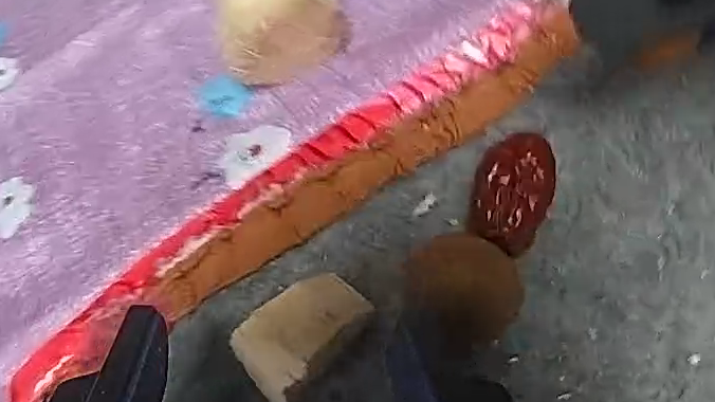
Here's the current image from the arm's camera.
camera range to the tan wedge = 5.1 inches.
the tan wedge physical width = 0.8 inches.
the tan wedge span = 1.1 inches.
